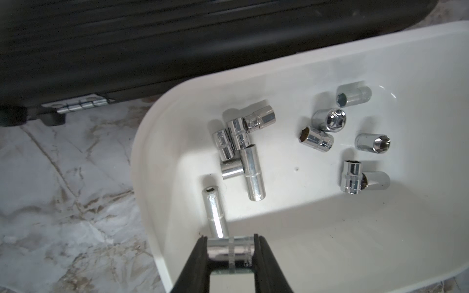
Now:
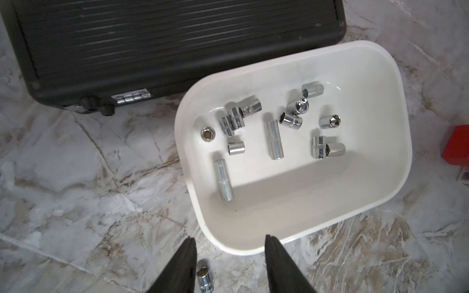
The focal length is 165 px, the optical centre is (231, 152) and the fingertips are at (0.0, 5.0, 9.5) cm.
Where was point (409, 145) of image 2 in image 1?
out of view
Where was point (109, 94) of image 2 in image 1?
[39, 102]
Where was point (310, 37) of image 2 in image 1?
[372, 12]
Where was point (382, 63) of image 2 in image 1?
out of view
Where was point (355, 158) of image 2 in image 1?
[402, 194]
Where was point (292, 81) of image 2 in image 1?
[323, 82]
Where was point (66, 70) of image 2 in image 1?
out of view
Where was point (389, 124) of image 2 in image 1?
out of view
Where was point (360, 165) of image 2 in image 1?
[408, 204]
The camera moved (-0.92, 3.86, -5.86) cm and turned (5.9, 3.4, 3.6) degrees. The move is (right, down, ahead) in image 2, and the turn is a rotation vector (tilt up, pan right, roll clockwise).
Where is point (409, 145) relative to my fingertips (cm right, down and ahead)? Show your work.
Match in image 1: out of view, so can't triangulate
Depth ≈ 18.0 cm
Right of the camera = (x − centre x) × depth ÷ focal length = (409 − 231) × 18.0 ÷ 165 = 19.4 cm
Down from the camera = (y − centre y) × depth ÷ focal length = (145 − 152) × 18.0 ÷ 165 = -0.8 cm
From the fingertips = (right, down, depth) − fingertips = (19.4, -0.8, 18.0) − (0.0, 5.0, 9.5) = (19.4, -5.8, 8.5) cm
Between the fingers? no
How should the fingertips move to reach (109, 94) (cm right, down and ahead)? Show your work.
Match in image 1: (39, 102)
Lens distortion: small
With the camera's turn undone = (39, 102) rotated by (-5.9, -3.4, -3.6) degrees = (17, 130)
Shift in x = 17 − 109 = -92 px
Pixels from centre = 17 − 231 = -214 px
Depth = (focal length × move right − pixels from centre × move ahead) ÷ shift = (165 × (-0.92) − (-214) × (-5.86)) ÷ (-92) = (-151.8 − 1254.04) ÷ (-92) = -1405.84 ÷ (-92) = 15.3 cm
Right of the camera ≈ -11.4 cm
Down from the camera ≈ -5.0 cm
From the fingertips = (right, down, depth) − fingertips = (-11.4, -5.0, 15.3) − (0.0, 5.0, 9.5) = (-11.4, -10.0, 5.8) cm
Between the fingers? no
